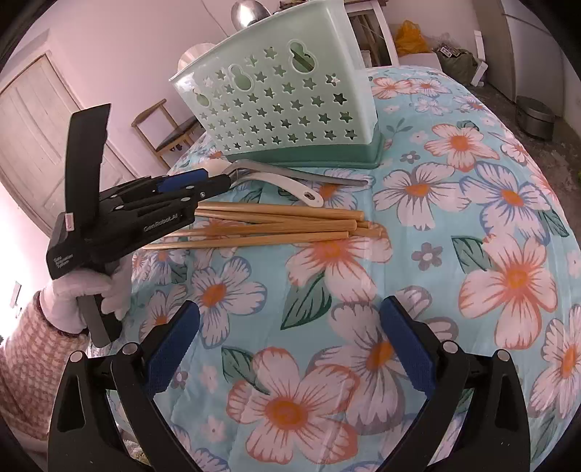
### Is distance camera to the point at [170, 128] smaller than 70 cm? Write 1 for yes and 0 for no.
0

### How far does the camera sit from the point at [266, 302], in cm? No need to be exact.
13

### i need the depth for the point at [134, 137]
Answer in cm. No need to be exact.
125

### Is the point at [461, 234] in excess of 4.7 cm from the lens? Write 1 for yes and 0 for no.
1

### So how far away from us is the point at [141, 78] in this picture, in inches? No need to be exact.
44

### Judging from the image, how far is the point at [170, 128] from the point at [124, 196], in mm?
1742

